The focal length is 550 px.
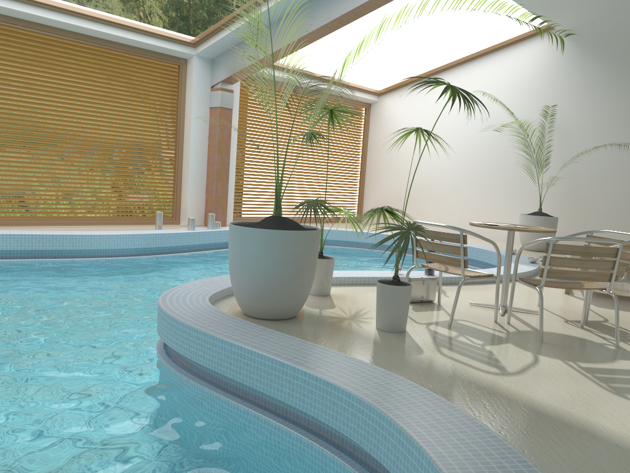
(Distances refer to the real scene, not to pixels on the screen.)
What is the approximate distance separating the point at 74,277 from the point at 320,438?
4.35 m

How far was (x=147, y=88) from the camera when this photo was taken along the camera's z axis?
9.70 metres

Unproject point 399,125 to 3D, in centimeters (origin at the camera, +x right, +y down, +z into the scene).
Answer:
(203, -266, 1312)

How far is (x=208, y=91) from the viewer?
10.00 m

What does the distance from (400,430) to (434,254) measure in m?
2.32

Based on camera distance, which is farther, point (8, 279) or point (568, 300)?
point (8, 279)

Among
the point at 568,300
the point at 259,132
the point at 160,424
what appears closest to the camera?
the point at 160,424

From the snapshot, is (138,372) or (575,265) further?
(575,265)

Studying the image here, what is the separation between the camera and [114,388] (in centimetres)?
308

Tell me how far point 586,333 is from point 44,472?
11.9 ft

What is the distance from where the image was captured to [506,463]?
6.06ft

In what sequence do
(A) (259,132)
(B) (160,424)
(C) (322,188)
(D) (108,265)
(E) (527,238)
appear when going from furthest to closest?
1. (C) (322,188)
2. (A) (259,132)
3. (E) (527,238)
4. (D) (108,265)
5. (B) (160,424)

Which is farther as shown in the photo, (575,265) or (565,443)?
(575,265)

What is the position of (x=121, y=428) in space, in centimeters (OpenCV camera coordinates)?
(-93, 92, 261)

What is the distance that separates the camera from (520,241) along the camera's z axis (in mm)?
10043

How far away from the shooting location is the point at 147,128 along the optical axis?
976 cm

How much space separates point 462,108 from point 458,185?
1666mm

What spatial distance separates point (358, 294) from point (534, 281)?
152 centimetres

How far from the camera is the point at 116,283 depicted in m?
5.87

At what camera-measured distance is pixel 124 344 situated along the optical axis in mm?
3861

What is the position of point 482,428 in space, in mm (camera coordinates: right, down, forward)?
(648, 741, 2110)

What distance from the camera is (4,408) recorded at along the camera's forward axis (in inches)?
108

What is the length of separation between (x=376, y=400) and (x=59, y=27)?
26.7 feet
